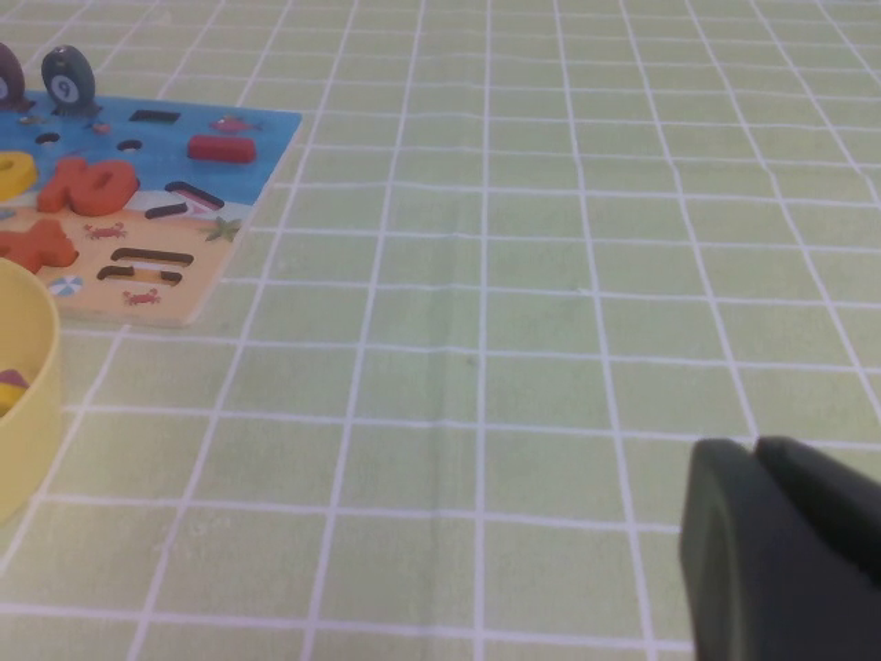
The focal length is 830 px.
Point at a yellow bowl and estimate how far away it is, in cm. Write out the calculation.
Position in the image: (29, 313)
Edges: (30, 273), (30, 495)
Apparent size = 495 - 273 = 222 px
Actual size ≈ 7.4 cm
Distance = focal length × actual size / apparent size = 830 × 7.4 / 222 = 27.7 cm
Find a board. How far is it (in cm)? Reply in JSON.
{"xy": [154, 255], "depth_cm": 36.5}
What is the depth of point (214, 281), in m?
0.353
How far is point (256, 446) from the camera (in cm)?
28.6
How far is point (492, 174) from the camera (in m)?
0.422
